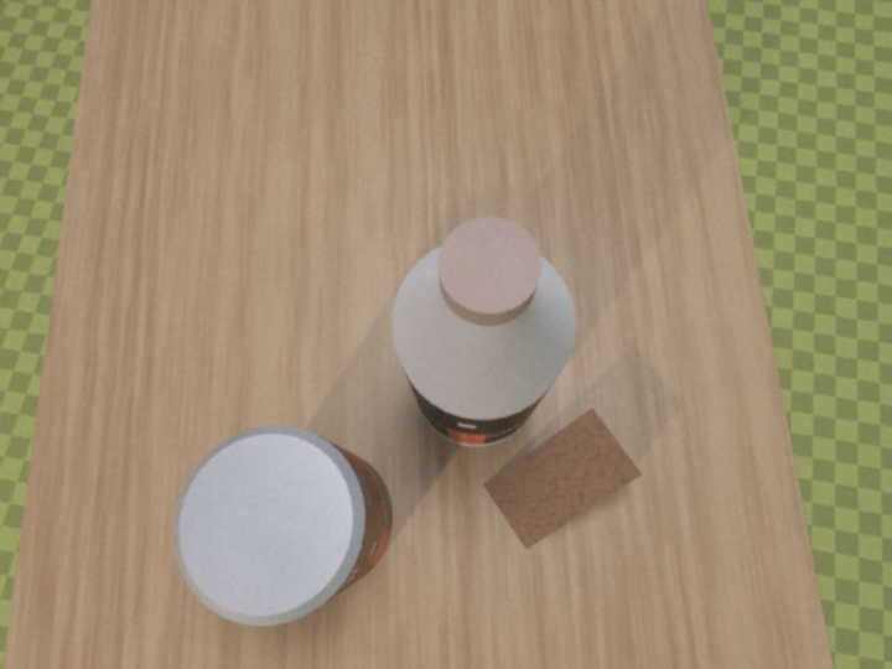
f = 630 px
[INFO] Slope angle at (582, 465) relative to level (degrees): 25
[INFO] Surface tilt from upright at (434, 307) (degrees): 30
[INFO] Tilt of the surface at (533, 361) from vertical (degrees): 30
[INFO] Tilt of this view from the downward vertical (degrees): 16
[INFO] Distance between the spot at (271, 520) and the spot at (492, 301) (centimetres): 12.7
